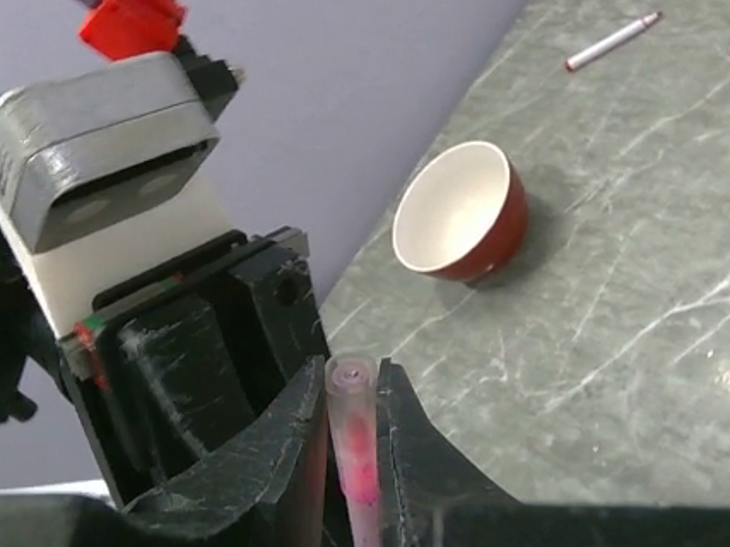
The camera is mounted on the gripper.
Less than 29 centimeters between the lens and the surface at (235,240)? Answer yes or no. yes
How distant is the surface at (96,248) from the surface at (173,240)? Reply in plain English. It comes to 2.1 centimeters.
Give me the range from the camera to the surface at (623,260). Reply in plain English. The camera is 46.6 centimeters from the surface at (623,260).
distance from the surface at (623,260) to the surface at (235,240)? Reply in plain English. About 34.3 centimeters.
